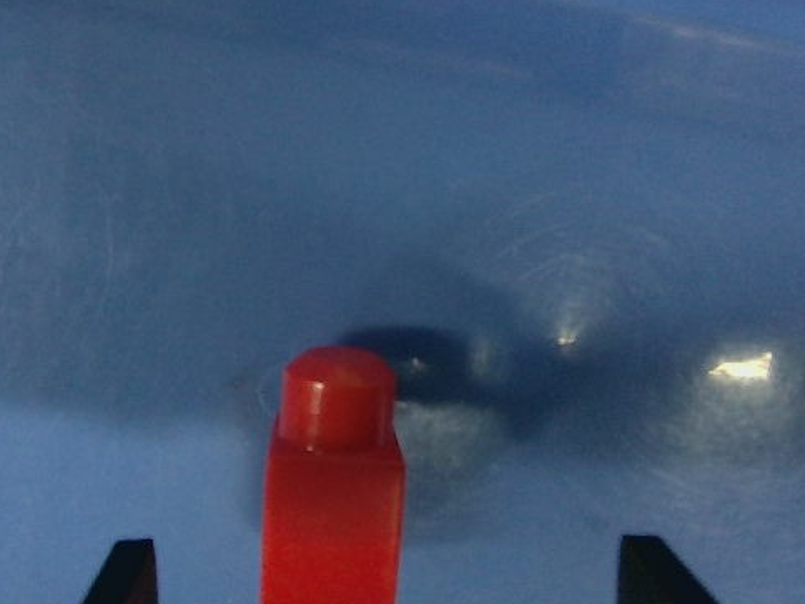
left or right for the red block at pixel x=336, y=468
Left, judging by the image.
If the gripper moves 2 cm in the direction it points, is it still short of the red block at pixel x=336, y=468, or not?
No.
